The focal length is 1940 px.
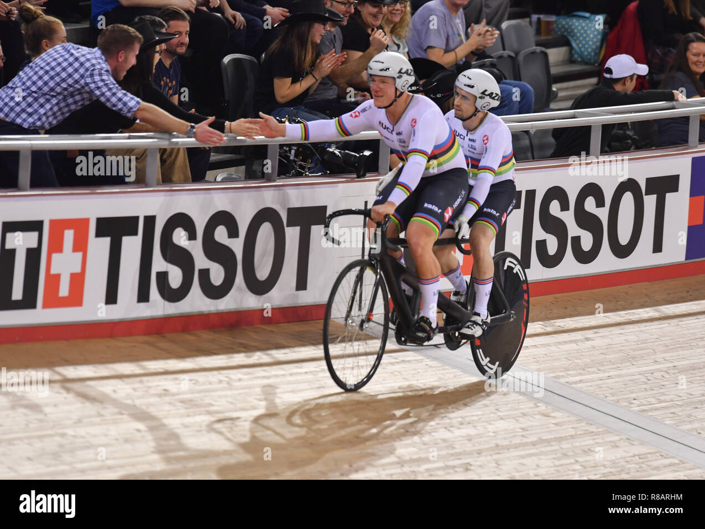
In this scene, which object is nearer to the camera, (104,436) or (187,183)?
(104,436)

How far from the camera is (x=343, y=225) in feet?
45.1

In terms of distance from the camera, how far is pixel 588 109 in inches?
610

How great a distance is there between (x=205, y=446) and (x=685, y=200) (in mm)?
7614

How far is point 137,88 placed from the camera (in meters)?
12.9

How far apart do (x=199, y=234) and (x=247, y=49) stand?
180 inches

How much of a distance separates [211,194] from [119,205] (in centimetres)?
79

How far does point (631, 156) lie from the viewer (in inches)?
620

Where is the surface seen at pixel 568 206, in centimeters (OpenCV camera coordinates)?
(171, -46, 1534)

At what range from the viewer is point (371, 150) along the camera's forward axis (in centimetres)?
1476

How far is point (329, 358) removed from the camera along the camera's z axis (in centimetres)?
1099

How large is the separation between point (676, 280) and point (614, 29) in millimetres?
5747

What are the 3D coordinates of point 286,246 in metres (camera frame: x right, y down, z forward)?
(-0.46, -0.12, 13.39)

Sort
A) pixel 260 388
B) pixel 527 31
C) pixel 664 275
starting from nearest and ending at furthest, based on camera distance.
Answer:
pixel 260 388
pixel 664 275
pixel 527 31

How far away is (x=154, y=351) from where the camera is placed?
12.3 meters

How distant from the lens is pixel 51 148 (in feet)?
38.4

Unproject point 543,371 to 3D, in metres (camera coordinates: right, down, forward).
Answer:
(1.25, 0.69, 12.62)

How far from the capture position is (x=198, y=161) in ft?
46.5

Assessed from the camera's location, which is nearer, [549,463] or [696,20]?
[549,463]

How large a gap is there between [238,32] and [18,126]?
4.63m

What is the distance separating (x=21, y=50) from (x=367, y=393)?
4877mm

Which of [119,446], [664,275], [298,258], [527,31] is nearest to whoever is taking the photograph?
[119,446]

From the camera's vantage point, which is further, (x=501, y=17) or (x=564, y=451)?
(x=501, y=17)
